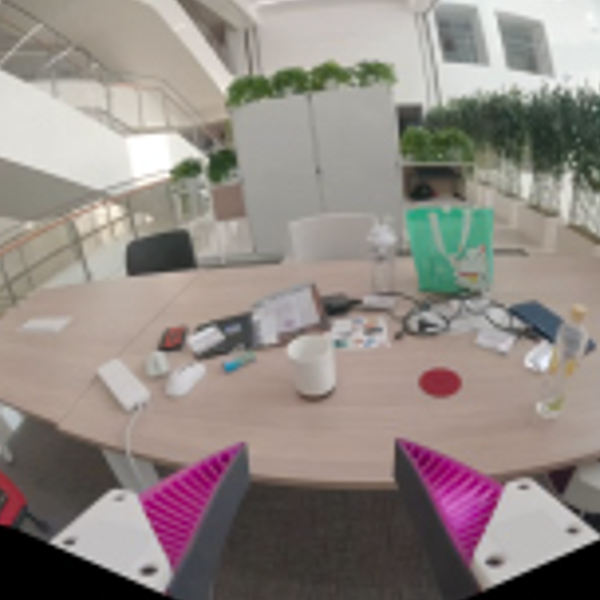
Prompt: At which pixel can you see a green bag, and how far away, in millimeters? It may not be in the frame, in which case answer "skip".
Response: 451,246, 930 mm

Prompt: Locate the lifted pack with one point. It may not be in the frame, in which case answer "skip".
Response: skip

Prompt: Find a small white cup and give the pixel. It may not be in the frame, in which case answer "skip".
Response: 317,369

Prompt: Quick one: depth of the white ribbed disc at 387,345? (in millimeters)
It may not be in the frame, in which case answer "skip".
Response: skip

